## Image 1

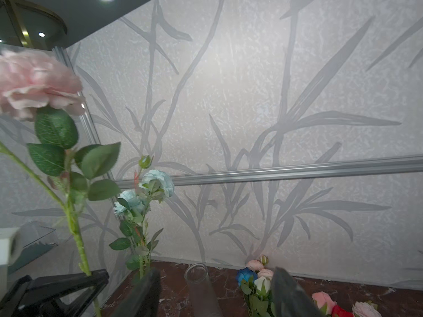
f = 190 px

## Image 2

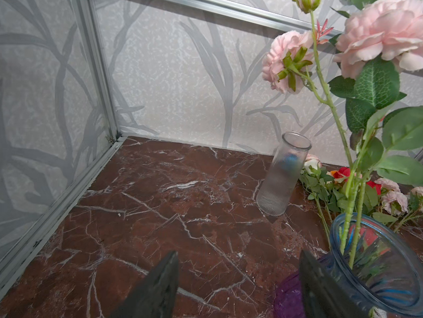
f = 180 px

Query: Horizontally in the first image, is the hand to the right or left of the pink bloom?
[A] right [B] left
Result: A
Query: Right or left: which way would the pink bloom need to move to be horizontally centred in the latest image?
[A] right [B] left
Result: B
